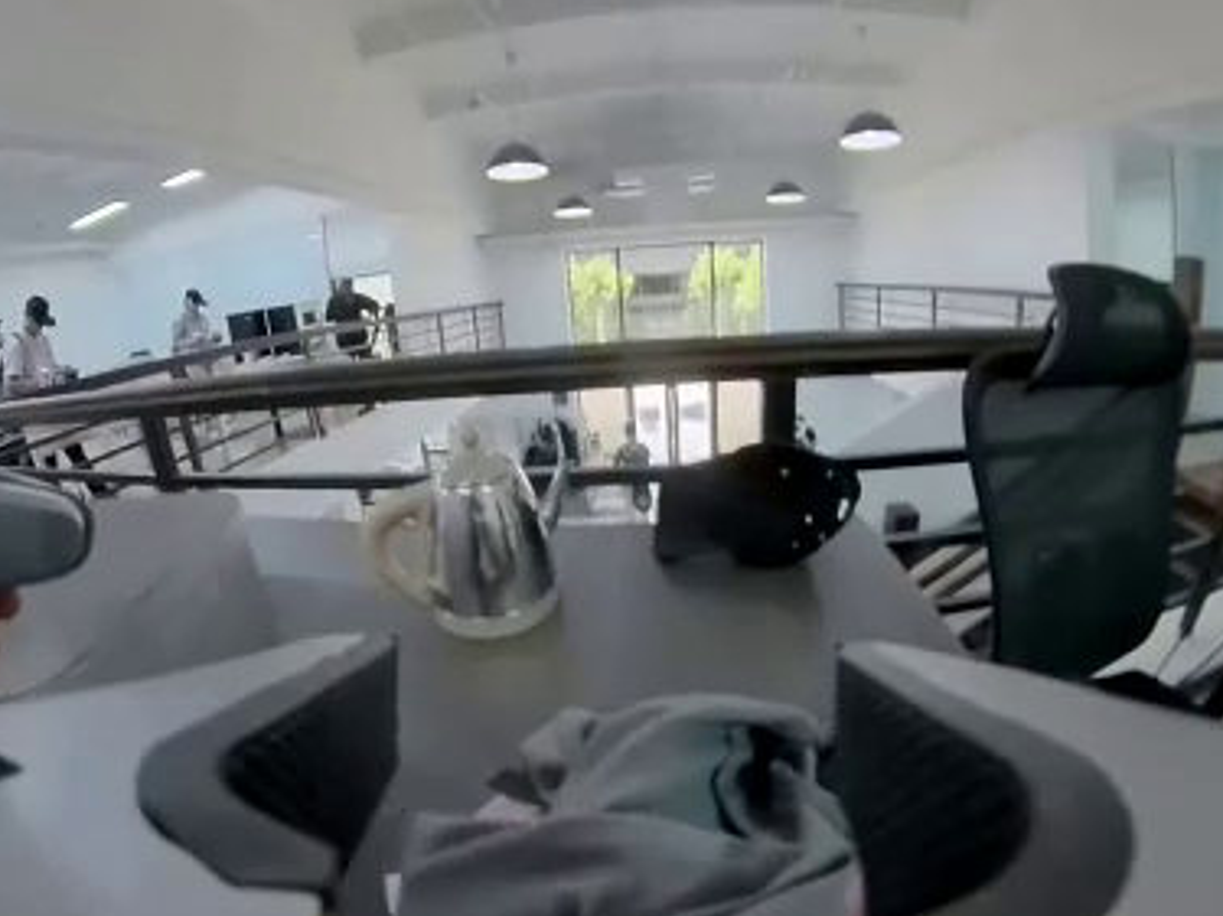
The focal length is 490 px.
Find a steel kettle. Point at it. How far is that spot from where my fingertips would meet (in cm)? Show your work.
Where the fingertips would meet: at (582, 630), depth ≈ 10.7 cm
Steel kettle: at (490, 578), depth ≈ 50.1 cm
Forward = object depth - fingertip depth = 50.1 - 10.7 = 39.4 cm
Right of the fingertips ≈ -12.4 cm
Down from the fingertips ≈ 13.8 cm
Straight-line distance = √(forward² + right² + down²) = √(39.4² + (-12.4)² + 13.8²) = 43.5 cm
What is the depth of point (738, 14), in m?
3.693
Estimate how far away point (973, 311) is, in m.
4.331
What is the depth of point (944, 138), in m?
4.256
